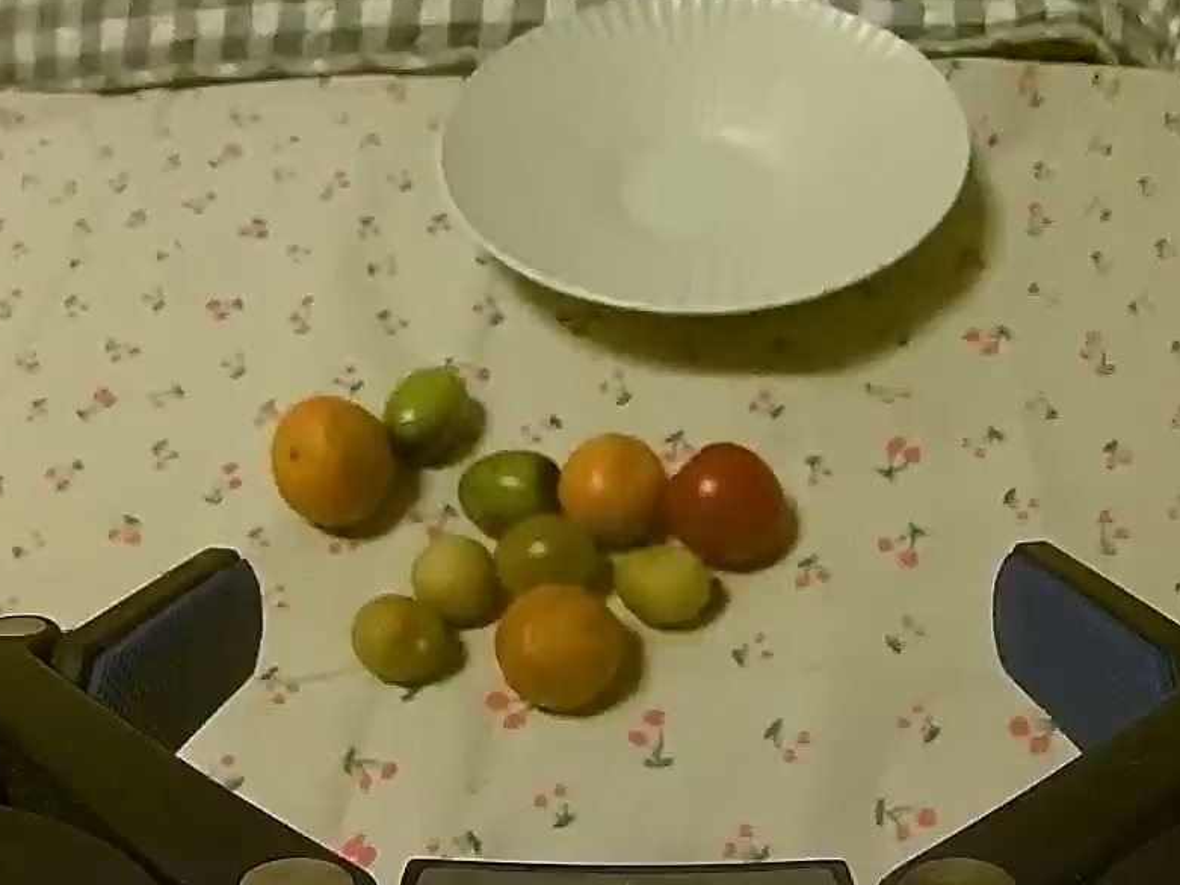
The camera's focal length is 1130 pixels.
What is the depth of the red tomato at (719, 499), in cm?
34.8
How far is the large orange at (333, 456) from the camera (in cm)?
36.8
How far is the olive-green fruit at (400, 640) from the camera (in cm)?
32.9
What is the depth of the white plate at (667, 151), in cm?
44.7
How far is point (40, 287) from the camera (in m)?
0.460
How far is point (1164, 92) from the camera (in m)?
0.486
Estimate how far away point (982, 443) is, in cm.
37.2
